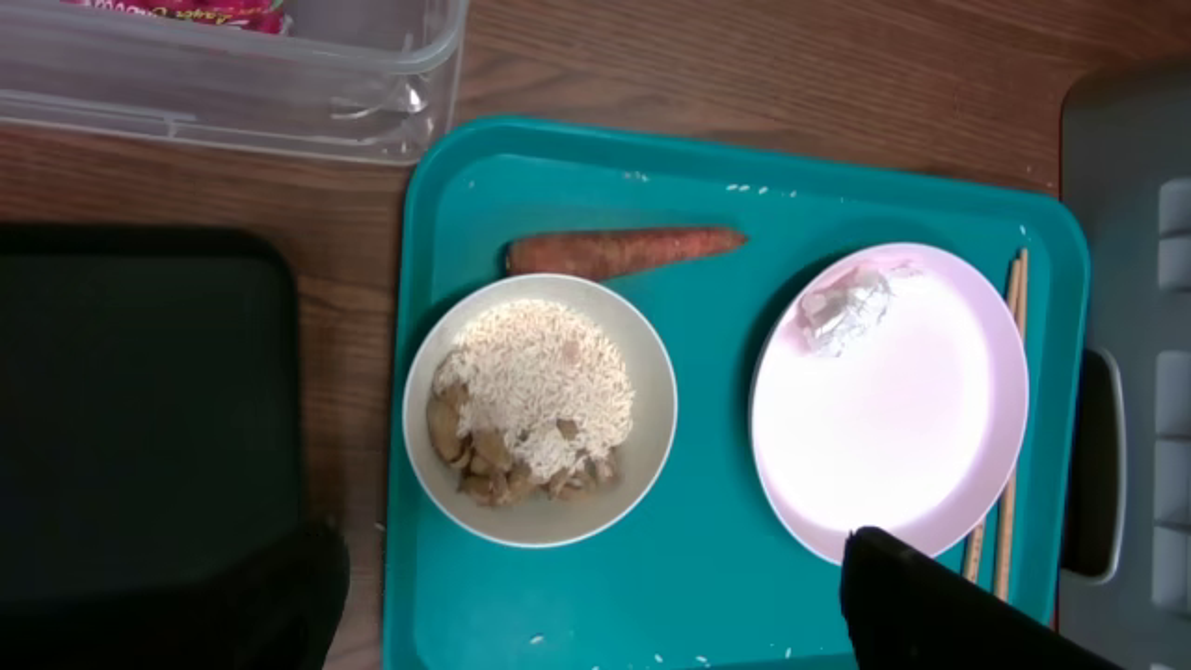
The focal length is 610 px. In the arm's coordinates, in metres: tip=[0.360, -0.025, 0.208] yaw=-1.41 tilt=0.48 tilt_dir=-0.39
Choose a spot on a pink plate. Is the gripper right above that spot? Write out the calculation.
Pink plate: at (886, 425)
Going straight down, the gripper lands at: (485, 386)
Error right in the image: about 0.236 m
Error up in the image: about -0.031 m
Image right, in the arm's axes = (cos(yaw), sin(yaw)) = (cos(-1.41), sin(-1.41)) = (0.160, -0.987)
Image up, in the arm's axes = (-sin(yaw), cos(yaw)) = (0.987, 0.160)
Move = error right * image right + error up * image up = 0.236 * (0.160, -0.987) + (-0.031) * (0.987, 0.160) = (0.007, -0.238) m
Goal = tip + move = (0.360, -0.025) + (0.007, -0.238) = (0.367, -0.263) m
Length of the move = sqrt(0.007^2 + (-0.238)^2) = 0.238 m
Lined up (within 0.02 m)? 0.238 >= 0.02, so no
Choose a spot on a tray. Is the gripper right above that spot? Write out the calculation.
Tray: at (693, 587)
Going straight down, the gripper lands at: (485, 386)
Error right in the image: about 0.116 m
Error up in the image: about -0.118 m
Image right, in the arm's axes = (cos(yaw), sin(yaw)) = (cos(-1.41), sin(-1.41)) = (0.160, -0.987)
Image up, in the arm's axes = (-sin(yaw), cos(yaw)) = (0.987, 0.160)
Move = error right * image right + error up * image up = 0.116 * (0.160, -0.987) + (-0.118) * (0.987, 0.160) = (-0.098, -0.133) m
Goal = tip + move = (0.360, -0.025) + (-0.098, -0.133) = (0.262, -0.158) m
Length of the move = sqrt((-0.098)^2 + (-0.133)^2) = 0.165 m
Lined up (within 0.02 m)? 0.165 >= 0.02, so no
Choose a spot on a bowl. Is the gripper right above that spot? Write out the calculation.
Bowl: at (540, 523)
Going straight down, the gripper lands at: (485, 386)
Error right in the image: about 0.023 m
Error up in the image: about -0.060 m
Image right, in the arm's axes = (cos(yaw), sin(yaw)) = (cos(-1.41), sin(-1.41)) = (0.160, -0.987)
Image up, in the arm's axes = (-sin(yaw), cos(yaw)) = (0.987, 0.160)
Move = error right * image right + error up * image up = 0.023 * (0.160, -0.987) + (-0.060) * (0.987, 0.160) = (-0.056, -0.032) m
Goal = tip + move = (0.360, -0.025) + (-0.056, -0.032) = (0.304, -0.057) m
Length of the move = sqrt((-0.056)^2 + (-0.032)^2) = 0.064 m
Lined up (within 0.02 m)? 0.064 >= 0.02, so no
